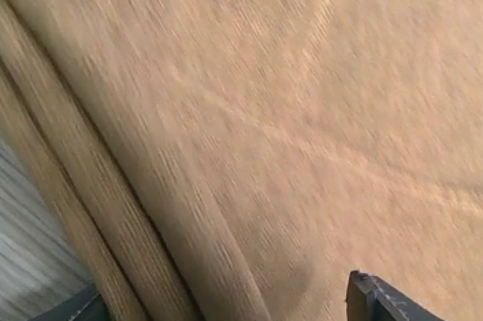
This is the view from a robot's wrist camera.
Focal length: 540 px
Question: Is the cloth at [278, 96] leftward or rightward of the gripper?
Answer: right

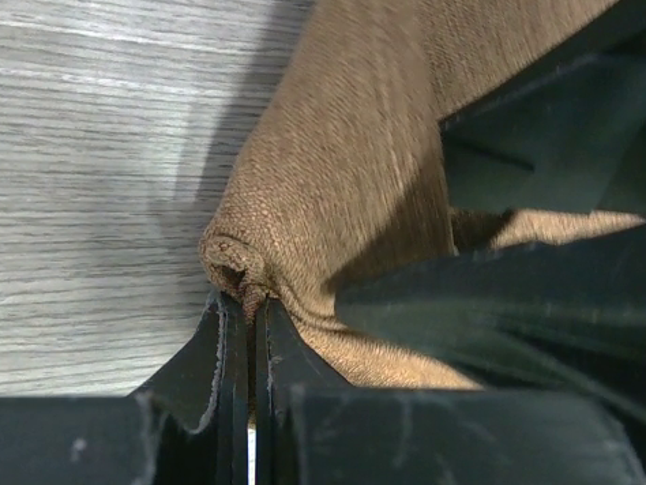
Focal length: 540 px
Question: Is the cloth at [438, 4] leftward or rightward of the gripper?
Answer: right

